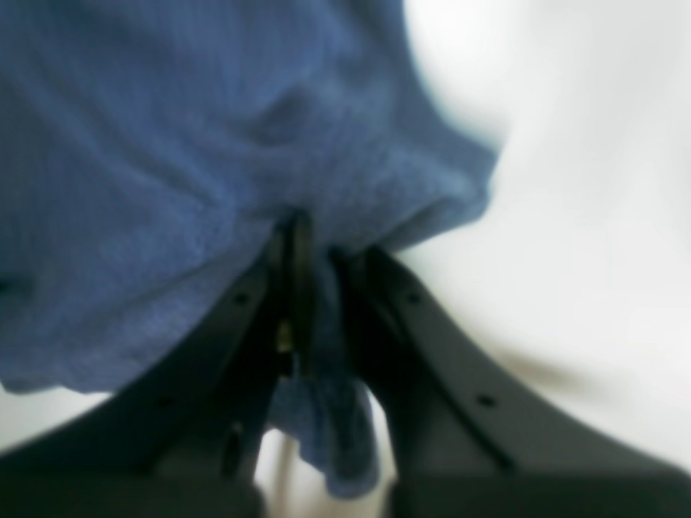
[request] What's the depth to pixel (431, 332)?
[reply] The camera is 3 inches from pixel (431, 332).
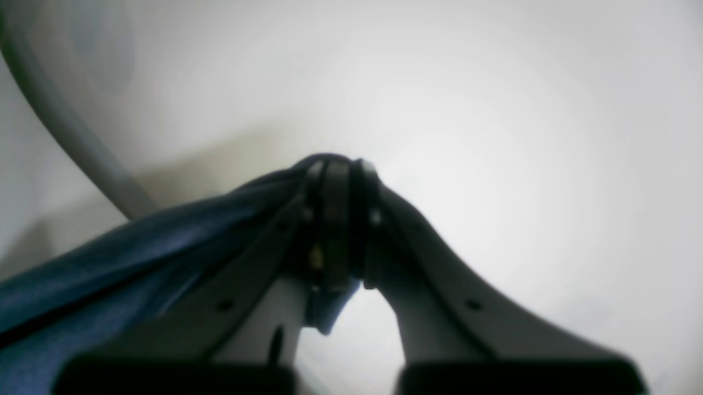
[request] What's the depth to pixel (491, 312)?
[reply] The camera is 2 inches from pixel (491, 312).
